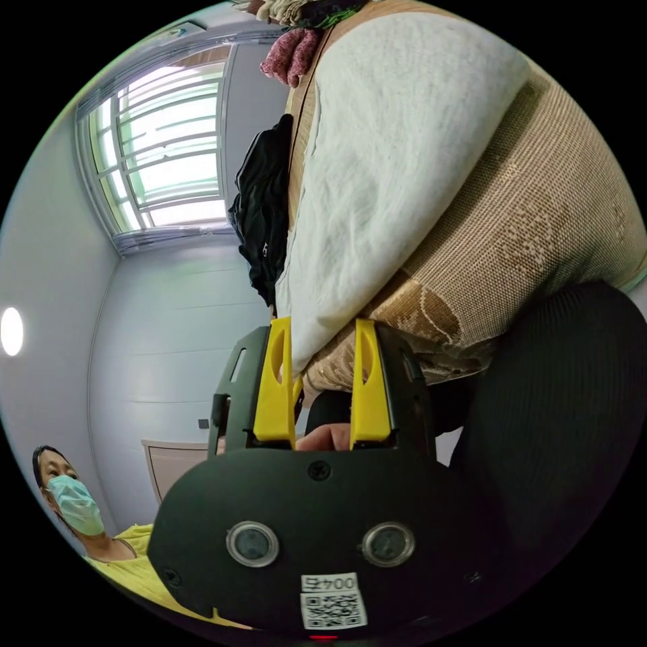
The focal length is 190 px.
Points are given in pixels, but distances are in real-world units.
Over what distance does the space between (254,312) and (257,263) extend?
4.677 feet

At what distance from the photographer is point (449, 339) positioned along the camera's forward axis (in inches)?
4.95

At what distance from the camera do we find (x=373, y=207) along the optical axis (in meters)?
0.10

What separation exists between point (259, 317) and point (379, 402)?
239.8cm

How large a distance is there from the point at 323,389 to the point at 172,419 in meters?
2.21

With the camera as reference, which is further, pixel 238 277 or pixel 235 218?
pixel 238 277

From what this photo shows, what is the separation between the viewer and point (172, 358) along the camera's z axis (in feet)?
5.84

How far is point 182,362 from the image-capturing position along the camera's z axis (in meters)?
1.80

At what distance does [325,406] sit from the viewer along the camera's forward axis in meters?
0.41

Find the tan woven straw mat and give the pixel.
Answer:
(526, 222)

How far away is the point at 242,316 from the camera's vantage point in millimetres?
2243

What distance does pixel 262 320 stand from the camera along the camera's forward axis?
7.524 feet

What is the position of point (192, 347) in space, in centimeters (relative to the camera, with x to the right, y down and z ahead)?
(-158.2, 23.8, 190.4)

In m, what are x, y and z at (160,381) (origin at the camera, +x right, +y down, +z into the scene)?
(-1.922, 0.628, 1.638)

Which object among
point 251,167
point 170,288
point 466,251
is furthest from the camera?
point 170,288

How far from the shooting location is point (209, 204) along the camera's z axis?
2.13 m

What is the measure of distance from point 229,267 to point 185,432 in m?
2.26

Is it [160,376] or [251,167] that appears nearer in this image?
[251,167]
